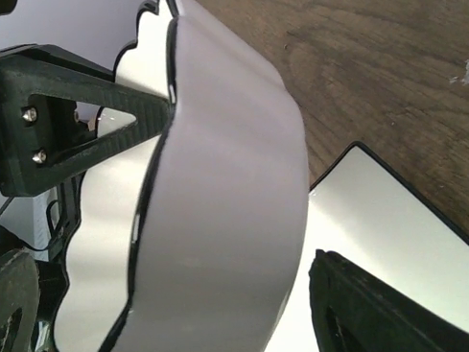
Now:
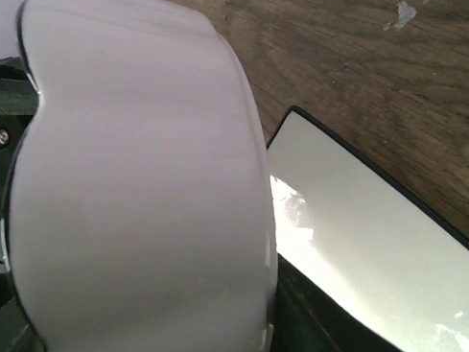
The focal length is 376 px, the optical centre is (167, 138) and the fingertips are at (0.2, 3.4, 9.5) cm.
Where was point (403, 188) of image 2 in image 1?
[459, 232]
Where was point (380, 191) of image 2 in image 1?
[436, 232]
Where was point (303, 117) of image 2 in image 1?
[366, 153]
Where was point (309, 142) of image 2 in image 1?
[369, 177]
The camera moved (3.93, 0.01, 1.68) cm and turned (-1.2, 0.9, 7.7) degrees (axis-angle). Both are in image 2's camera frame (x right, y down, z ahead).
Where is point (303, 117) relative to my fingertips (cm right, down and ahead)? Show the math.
Same point in image 1: (366, 153)
Lens distortion: small
Without the rotation = (366, 153) rotated by (1.2, -0.9, -7.7) degrees = (358, 119)
Shift in x = 358 - 303 = 55 px
Pixels from centre = 358 - 167 = 191 px
Depth = (focal length * move right - pixels from centre * move ahead) / shift = (376 * 3.93 - 191 * 1.68) / 55 = (1477.68 - 320.88) / 55 = 1156.8 / 55 = 21.0 cm
Right of the camera = (x - centre x) * depth / focal length = (303 - 167) * 21.0 / 376 = 7.6 cm
Down from the camera = (y - centre y) * depth / focal length = (117 - 138) * 21.0 / 376 = -1.2 cm
Offset = (right, down, depth) - fingertips = (7.6, -1.2, 21.0) - (0.2, 3.4, 9.5) = (7.4, -4.6, 11.5) cm
Would the fingertips close on that exact spot? no
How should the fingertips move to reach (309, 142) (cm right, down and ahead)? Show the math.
Same point in image 1: (369, 177)
Lens distortion: small
Without the rotation = (369, 177) rotated by (1.2, -0.9, -7.7) degrees = (364, 142)
Shift in x = 364 - 309 = 55 px
Pixels from centre = 364 - 167 = 197 px
Depth = (focal length * move right - pixels from centre * move ahead) / shift = (376 * 3.93 - 197 * 1.68) / 55 = (1477.68 - 330.96) / 55 = 1146.72 / 55 = 20.8 cm
Right of the camera = (x - centre x) * depth / focal length = (309 - 167) * 20.8 / 376 = 7.9 cm
Down from the camera = (y - centre y) * depth / focal length = (142 - 138) * 20.8 / 376 = 0.2 cm
Offset = (right, down, depth) - fingertips = (7.9, 0.2, 20.8) - (0.2, 3.4, 9.5) = (7.7, -3.2, 11.3) cm
Would the fingertips close on that exact spot? no
